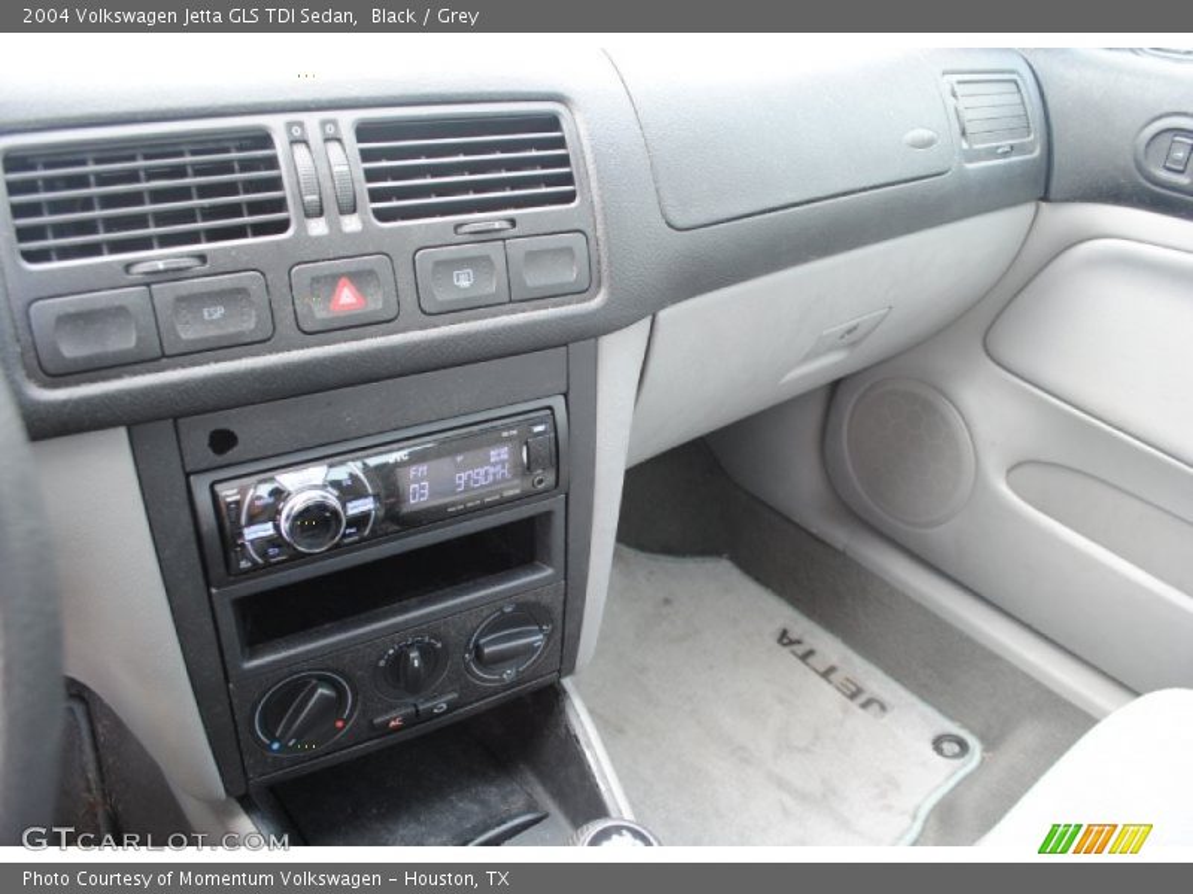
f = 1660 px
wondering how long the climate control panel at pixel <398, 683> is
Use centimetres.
About 19.0 cm.
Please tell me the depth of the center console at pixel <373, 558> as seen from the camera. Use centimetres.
About 87.1 cm.
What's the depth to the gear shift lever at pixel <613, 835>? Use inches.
About 35.1 in.
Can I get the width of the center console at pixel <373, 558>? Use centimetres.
About 25.1 cm.
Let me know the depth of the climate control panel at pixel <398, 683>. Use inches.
About 36.9 in.
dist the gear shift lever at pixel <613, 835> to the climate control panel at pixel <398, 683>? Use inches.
About 5.9 in.
